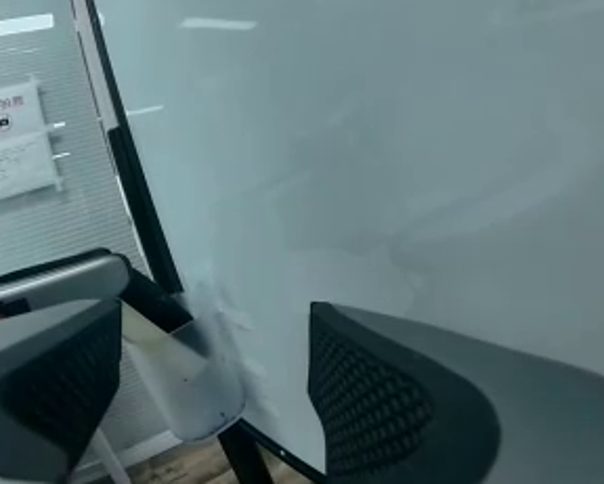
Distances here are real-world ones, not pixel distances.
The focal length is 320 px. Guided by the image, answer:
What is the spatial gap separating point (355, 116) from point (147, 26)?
0.550 ft

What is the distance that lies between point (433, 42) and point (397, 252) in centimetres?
7.0

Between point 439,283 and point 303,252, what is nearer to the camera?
point 439,283

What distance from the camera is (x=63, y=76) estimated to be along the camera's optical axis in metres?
0.919

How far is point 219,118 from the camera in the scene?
0.154m

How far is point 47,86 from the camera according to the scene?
0.881 meters

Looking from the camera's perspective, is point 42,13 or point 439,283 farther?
point 42,13

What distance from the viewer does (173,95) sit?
175mm

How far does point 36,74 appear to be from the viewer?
2.773ft

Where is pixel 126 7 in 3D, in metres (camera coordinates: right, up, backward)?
(-0.126, 0.175, -0.169)

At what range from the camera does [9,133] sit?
80.6 centimetres

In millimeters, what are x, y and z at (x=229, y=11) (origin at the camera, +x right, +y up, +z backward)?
(-28, 104, -116)

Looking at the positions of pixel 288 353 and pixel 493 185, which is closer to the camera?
pixel 493 185

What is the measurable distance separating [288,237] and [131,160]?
19.7 cm

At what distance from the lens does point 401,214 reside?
0.367 ft

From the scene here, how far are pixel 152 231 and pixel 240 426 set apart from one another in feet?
0.722

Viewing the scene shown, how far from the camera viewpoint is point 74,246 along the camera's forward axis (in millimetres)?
1021
